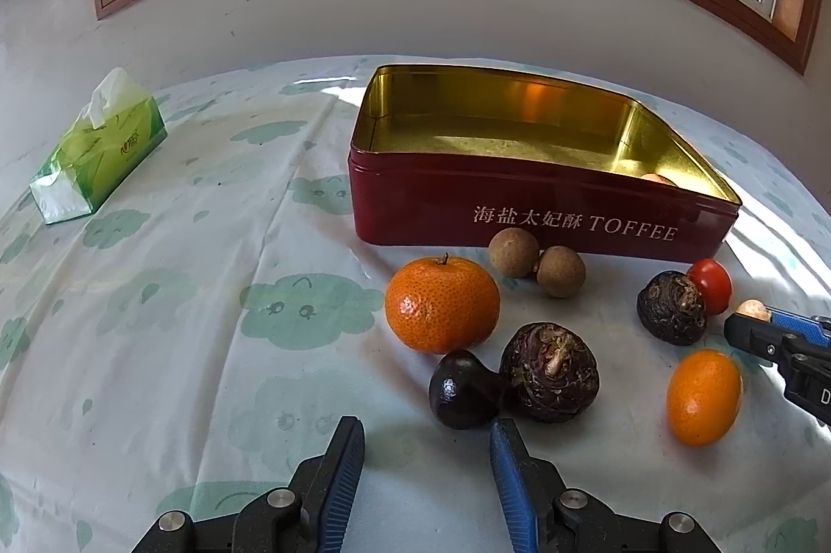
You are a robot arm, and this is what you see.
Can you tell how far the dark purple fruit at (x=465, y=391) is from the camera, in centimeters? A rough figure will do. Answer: Maybe 12 centimeters.
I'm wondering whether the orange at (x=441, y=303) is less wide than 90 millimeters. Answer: Yes.
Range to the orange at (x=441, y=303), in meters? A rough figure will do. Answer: Roughly 0.13 meters.
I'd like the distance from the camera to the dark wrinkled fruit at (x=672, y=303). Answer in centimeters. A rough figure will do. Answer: 15 centimeters.
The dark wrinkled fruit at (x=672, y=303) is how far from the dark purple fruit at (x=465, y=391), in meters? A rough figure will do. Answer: 0.11 meters or so.
